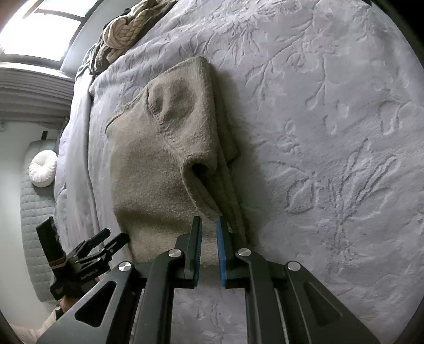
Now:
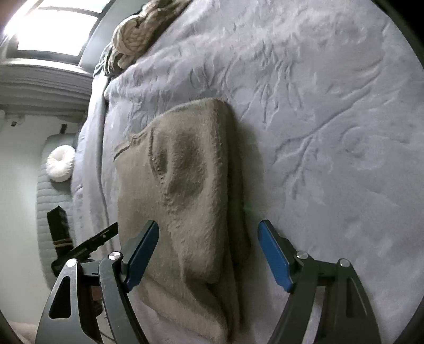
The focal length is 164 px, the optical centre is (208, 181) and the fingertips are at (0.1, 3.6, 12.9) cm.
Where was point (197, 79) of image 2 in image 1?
[184, 52]
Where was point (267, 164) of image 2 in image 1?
[240, 87]
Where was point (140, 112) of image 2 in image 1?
[132, 88]
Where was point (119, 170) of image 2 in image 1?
[114, 131]
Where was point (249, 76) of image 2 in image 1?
[223, 42]
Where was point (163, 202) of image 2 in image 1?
[159, 131]
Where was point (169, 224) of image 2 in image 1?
[165, 144]
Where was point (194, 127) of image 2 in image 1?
[184, 75]
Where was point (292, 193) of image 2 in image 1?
[262, 96]
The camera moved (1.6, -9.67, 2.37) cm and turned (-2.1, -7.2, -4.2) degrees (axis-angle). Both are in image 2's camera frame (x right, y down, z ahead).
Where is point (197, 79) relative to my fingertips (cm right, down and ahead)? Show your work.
In image 1: (184, 52)
Lens distortion: too large to triangulate
Estimated depth ~ 17.7 cm
Right of the camera ~ -1.5 cm
Down from the camera ~ -12.8 cm
Offset = (right, down, depth) - fingertips = (-1.5, -12.8, 17.7) - (0.1, 3.6, 12.9) = (-1.6, -16.4, 4.8) cm
Would the fingertips close on that exact spot? no
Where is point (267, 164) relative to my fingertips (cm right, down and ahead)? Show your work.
In image 1: (240, 87)
Lens distortion: too large to triangulate
Estimated depth ~ 12.6 cm
Right of the camera ~ 4.7 cm
Down from the camera ~ -1.4 cm
Offset = (right, down, depth) - fingertips = (4.7, -1.4, 12.6) - (0.1, 3.6, 12.9) = (4.6, -5.0, -0.3) cm
Would the fingertips close on that exact spot? no
